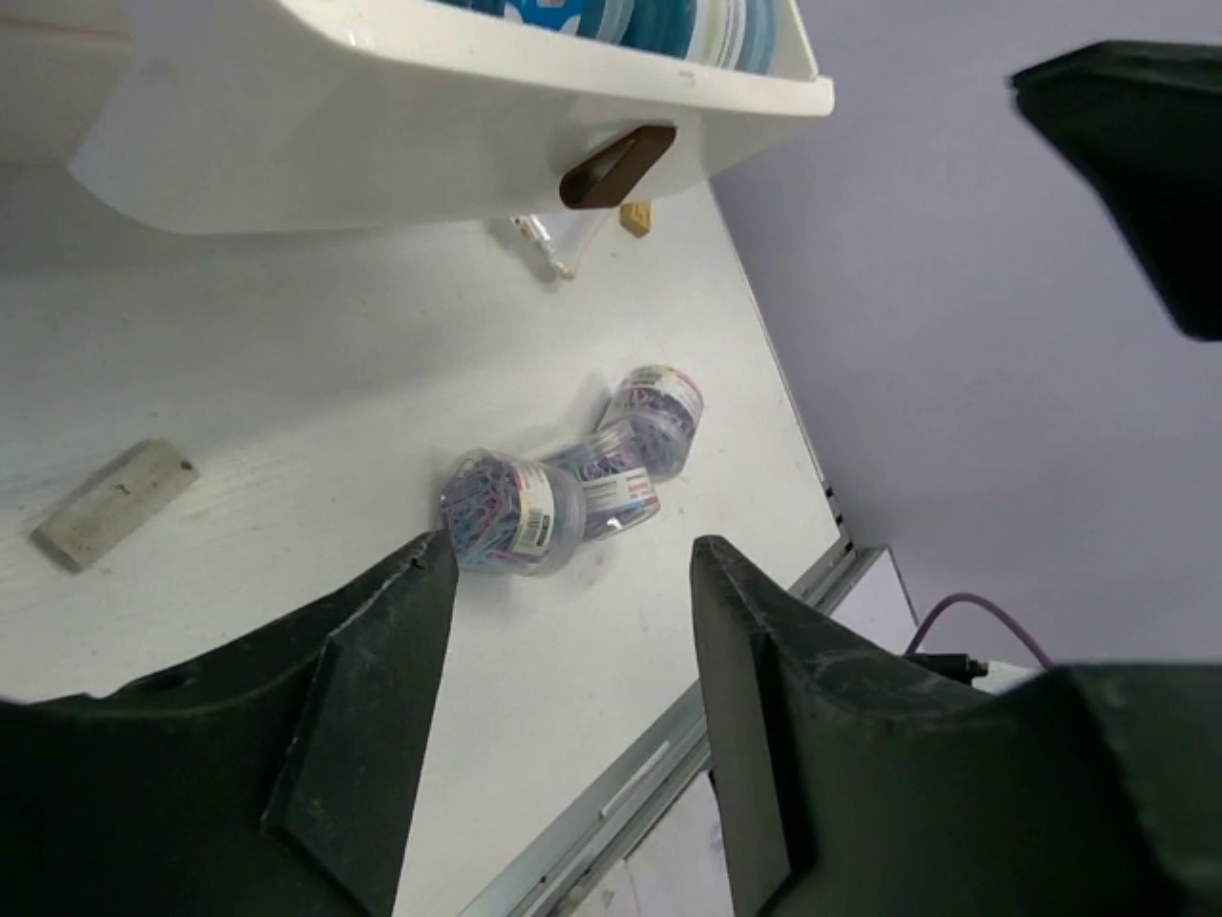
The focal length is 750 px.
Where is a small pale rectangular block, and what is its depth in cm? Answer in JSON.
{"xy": [134, 488], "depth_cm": 27.6}
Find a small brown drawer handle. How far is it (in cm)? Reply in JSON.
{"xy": [604, 180], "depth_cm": 23.0}
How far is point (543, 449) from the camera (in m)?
0.455
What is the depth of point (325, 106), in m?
0.141
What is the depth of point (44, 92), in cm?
26.8
